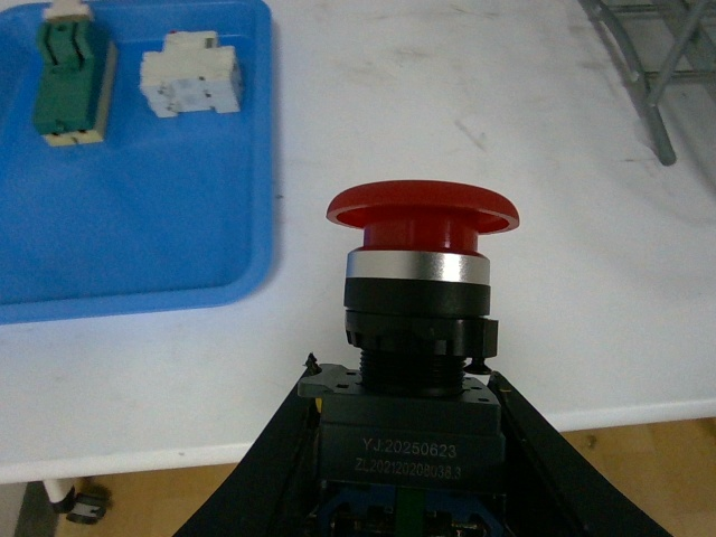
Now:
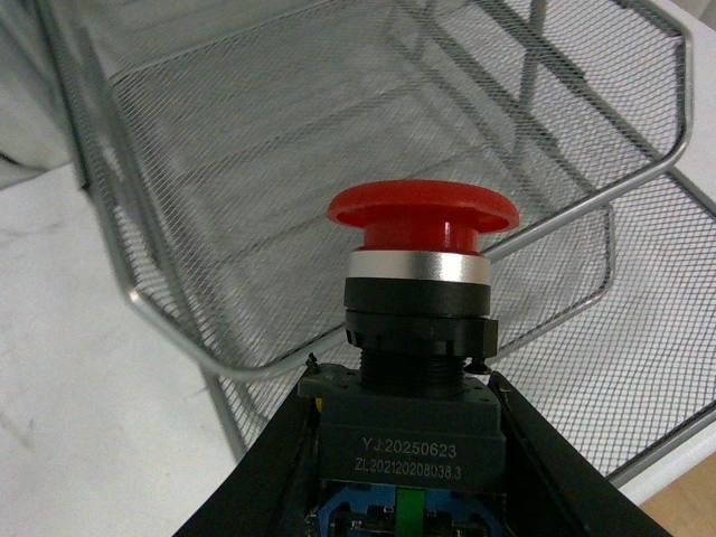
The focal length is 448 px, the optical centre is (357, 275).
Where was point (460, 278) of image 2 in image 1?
moved
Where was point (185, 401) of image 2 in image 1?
[508, 166]
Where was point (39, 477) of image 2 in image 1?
[390, 172]
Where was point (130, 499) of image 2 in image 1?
hidden
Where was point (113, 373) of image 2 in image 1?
[452, 129]
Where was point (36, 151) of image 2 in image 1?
out of view
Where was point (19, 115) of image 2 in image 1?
out of view
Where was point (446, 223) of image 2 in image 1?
moved
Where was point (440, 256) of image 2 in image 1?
moved
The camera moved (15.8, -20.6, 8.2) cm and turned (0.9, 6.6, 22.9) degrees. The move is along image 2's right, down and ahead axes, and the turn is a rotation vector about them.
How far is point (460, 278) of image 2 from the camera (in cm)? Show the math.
Match in image 1: it moved, so can't triangulate
Estimated depth ≈ 7.9 cm
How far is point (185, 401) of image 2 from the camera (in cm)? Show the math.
Match in image 1: (508, 166)
Lens distortion: small
With the camera's turn undone = (508, 166) rotated by (-0.9, -6.6, -22.9) degrees = (403, 137)
Disparity in y = 137 − 401 = -264 px
Pixels from centre = 137 − 275 = -138 px
Depth = (focal length × move down − pixels from centre × move ahead) / disparity = (448 × (-20.6) − (-138) × 8.2) / (-264) = (-9228.8 − (-1131.6)) / (-264) = -8097.2 / (-264) = 30.7 cm
